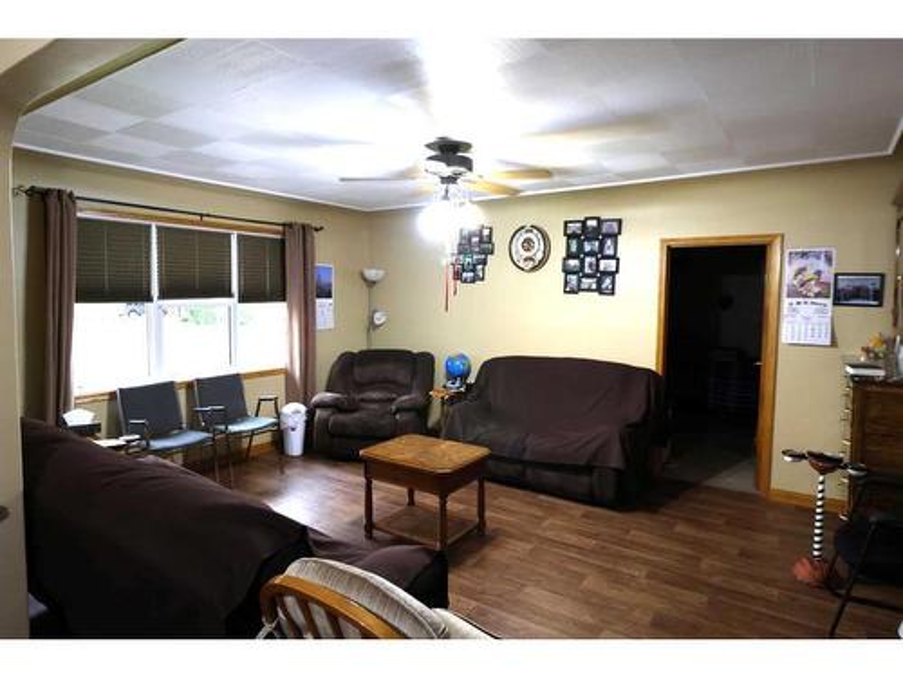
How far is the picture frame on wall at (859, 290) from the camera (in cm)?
360.2
